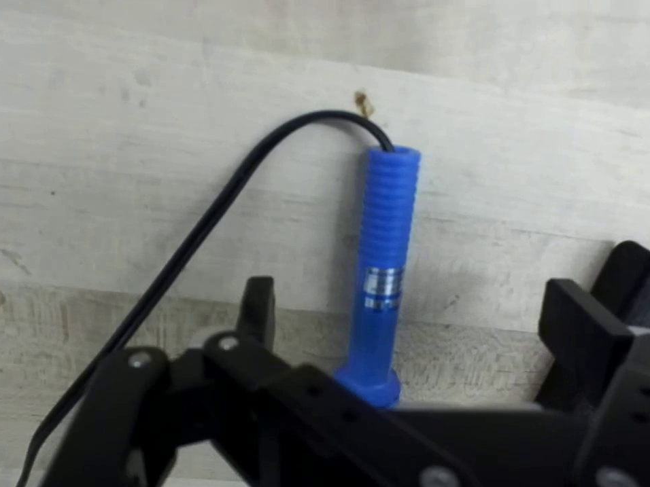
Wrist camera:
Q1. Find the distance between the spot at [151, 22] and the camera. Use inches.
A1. 5.9

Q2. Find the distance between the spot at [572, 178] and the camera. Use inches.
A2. 7.1

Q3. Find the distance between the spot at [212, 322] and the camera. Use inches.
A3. 7.6

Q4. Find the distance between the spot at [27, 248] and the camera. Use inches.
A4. 6.9

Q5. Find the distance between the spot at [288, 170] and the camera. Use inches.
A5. 6.7

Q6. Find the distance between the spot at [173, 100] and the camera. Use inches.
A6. 6.3

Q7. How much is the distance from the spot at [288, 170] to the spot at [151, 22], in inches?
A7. 2.4

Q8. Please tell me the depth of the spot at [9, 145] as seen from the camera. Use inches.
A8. 6.3

